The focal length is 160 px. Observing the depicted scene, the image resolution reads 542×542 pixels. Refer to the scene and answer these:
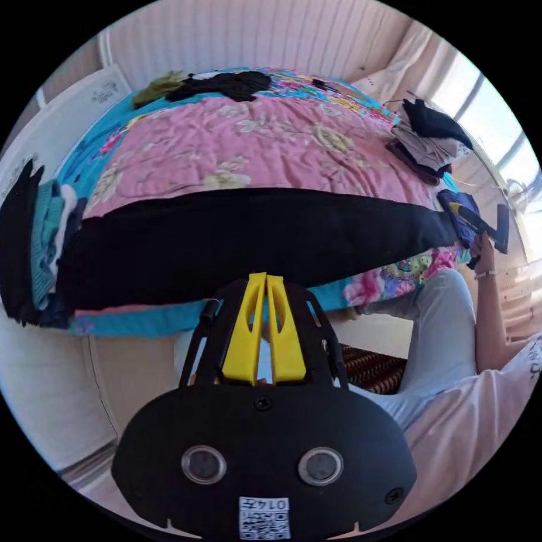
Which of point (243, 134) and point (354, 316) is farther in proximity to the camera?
point (354, 316)

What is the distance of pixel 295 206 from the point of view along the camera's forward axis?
31.9 centimetres

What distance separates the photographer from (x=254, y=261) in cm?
29.3

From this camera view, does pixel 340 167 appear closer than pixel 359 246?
No

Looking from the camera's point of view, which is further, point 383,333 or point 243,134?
point 383,333

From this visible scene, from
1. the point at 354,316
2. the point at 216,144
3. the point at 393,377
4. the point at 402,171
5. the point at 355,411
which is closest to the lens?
the point at 355,411

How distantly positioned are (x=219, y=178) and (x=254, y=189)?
3.60 inches

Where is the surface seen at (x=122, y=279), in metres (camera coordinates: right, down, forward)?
(-0.294, 0.015, 0.245)

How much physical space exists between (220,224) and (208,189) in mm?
104

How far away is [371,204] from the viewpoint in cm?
35.4

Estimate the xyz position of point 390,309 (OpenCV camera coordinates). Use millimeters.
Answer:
(512, 163, 584)

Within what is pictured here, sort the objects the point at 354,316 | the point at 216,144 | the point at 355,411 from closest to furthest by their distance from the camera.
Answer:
the point at 355,411
the point at 216,144
the point at 354,316

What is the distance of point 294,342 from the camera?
0.073 meters

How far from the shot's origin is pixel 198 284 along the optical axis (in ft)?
0.916

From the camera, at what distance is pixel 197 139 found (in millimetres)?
375

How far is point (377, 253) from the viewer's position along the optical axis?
1.113 ft

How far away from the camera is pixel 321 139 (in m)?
0.449

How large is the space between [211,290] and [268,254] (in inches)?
4.74

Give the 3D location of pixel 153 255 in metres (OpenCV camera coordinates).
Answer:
(-0.221, -0.030, 0.262)

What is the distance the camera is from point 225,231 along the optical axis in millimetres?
289

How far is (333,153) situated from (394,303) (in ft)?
1.963

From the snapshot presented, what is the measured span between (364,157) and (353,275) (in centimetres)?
43.5

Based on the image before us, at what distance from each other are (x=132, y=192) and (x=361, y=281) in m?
0.602
